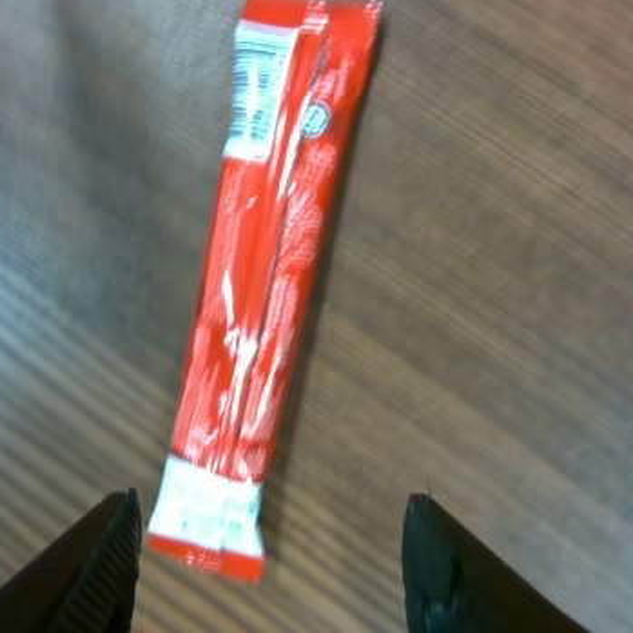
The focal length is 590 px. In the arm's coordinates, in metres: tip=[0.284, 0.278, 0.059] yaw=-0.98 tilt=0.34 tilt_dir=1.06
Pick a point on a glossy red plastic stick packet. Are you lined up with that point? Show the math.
Glossy red plastic stick packet: at (305, 35)
Where the gripper would land: (312, 398)
Gap right in the picture ≈ -0.002 m
Gap up in the picture ≈ 0.094 m
Picture right, in the arm's axes = (cos(yaw), sin(yaw)) = (cos(-0.98), sin(-0.98)) = (0.557, -0.830)
Picture up, in the arm's axes = (-sin(yaw), cos(yaw)) = (0.830, 0.557)
Move = gap right × picture right + gap up × picture up = -0.002 × (0.557, -0.830) + 0.094 × (0.830, 0.557) = (0.077, 0.054) m
New position = tip + move = (0.284, 0.278) + (0.077, 0.054) = (0.361, 0.332) m
Distance to move = √(0.077² + 0.054²) = 0.094 m
Lined up (within 0.02 m)? 0.094 ≥ 0.02, so no
